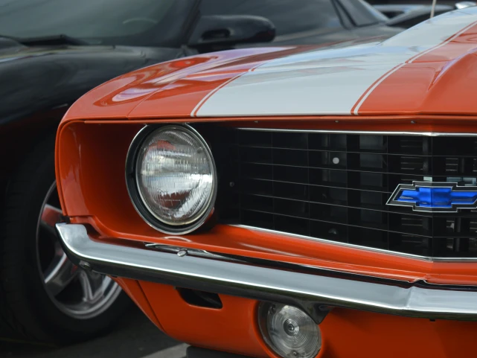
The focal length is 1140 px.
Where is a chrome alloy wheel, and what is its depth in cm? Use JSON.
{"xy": [65, 273], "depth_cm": 286.6}
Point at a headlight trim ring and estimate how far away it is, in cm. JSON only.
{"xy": [137, 193], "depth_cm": 212.8}
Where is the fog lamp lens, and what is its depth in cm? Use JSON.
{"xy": [289, 332], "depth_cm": 198.9}
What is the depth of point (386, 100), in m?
1.795
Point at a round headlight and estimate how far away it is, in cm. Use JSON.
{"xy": [172, 178], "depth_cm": 206.9}
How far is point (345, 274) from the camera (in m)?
1.866
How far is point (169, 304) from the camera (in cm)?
210.7
